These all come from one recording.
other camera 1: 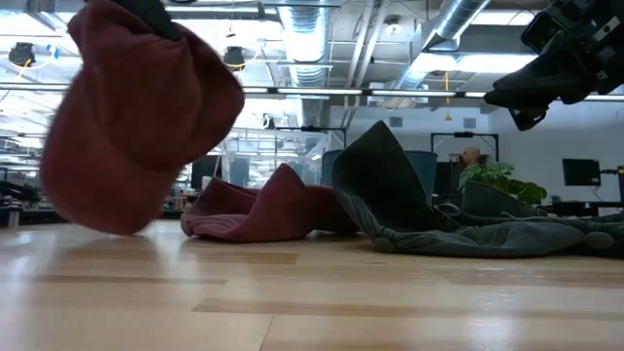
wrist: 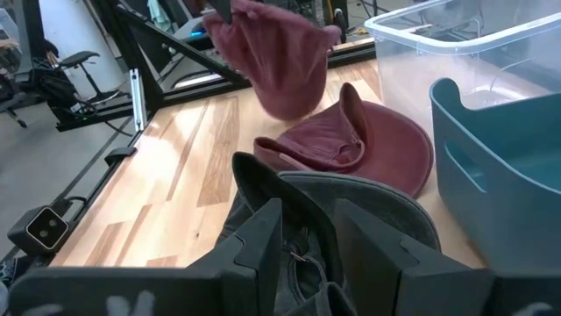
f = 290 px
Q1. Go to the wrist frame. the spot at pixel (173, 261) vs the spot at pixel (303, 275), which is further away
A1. the spot at pixel (173, 261)

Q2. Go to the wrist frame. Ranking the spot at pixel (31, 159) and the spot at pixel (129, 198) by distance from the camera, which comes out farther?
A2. the spot at pixel (31, 159)

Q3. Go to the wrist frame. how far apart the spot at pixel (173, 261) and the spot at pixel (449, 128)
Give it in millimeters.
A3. 304 mm

